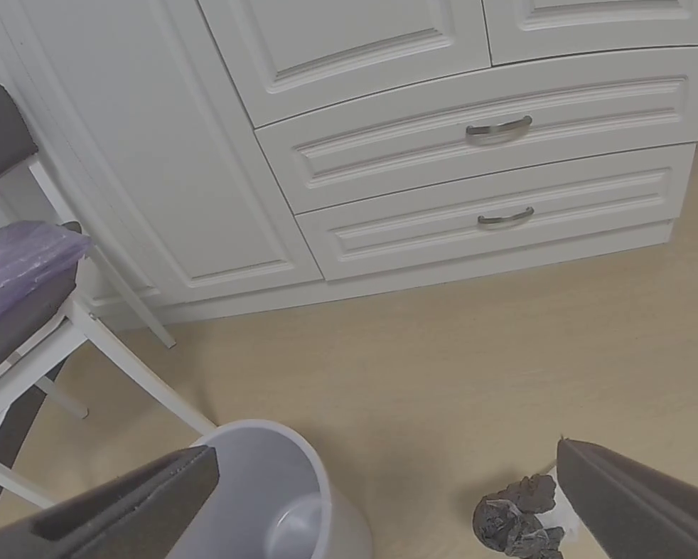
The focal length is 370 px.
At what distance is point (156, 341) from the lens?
1.007 metres

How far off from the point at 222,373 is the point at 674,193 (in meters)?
1.064

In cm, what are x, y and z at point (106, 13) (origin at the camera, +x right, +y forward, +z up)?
(-40.5, 45.6, 42.4)

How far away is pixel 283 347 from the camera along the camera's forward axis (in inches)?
33.01

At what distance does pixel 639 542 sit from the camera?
0.051 metres

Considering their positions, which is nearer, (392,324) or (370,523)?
(370,523)

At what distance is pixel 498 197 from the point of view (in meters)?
0.631

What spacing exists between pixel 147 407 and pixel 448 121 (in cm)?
91.2

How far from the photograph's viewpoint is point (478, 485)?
0.495 meters

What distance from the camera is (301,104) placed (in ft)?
1.825

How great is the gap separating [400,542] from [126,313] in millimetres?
955

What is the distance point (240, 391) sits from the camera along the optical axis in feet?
2.569

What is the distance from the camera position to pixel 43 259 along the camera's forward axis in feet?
1.402

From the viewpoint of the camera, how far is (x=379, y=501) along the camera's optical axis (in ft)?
1.736

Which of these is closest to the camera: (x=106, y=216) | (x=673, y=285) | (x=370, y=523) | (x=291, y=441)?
(x=291, y=441)

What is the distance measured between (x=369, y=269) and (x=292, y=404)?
12.71 inches

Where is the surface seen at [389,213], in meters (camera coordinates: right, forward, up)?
(0.077, 0.684, 0.124)

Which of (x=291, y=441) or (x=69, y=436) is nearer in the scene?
(x=291, y=441)

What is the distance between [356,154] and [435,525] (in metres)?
0.598

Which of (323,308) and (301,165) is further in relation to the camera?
(323,308)

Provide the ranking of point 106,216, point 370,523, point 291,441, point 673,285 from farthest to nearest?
1. point 106,216
2. point 673,285
3. point 370,523
4. point 291,441

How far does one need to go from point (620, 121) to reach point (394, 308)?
581 millimetres

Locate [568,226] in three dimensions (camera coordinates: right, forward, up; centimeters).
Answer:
(43.7, 65.6, 10.4)
